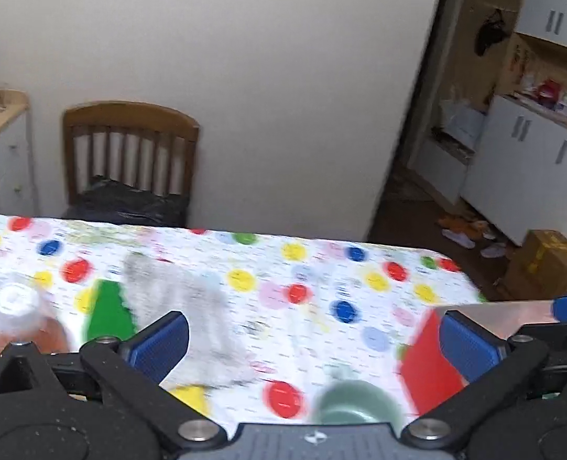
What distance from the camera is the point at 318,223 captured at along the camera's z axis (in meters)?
1.53

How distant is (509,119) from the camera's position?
2186 millimetres

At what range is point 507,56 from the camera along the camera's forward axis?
2.17 m

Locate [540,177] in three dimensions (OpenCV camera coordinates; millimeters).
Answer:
(1517, -311, 1952)

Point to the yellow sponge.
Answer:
(191, 396)

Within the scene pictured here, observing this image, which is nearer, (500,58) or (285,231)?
(285,231)

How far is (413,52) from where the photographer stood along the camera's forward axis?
4.030 ft

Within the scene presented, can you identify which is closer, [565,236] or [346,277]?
[346,277]

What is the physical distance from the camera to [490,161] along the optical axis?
2.38 metres

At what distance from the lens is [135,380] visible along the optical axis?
0.08m

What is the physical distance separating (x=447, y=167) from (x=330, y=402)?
9.311 feet

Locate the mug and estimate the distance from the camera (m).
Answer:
(353, 404), 0.356 m

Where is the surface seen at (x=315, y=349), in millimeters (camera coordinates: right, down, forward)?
(39, 150, 474)

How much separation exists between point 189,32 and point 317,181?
0.70m

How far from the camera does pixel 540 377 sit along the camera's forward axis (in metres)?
0.07

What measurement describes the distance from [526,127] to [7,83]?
2630 mm

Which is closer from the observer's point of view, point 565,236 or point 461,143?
point 565,236

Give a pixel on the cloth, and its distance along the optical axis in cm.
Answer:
(208,336), 44.6 cm

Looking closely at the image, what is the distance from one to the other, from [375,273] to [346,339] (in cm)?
17.2

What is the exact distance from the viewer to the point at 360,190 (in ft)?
4.91

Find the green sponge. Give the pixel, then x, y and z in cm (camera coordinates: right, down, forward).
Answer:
(109, 312), at (-19.5, 9.2, 40.3)
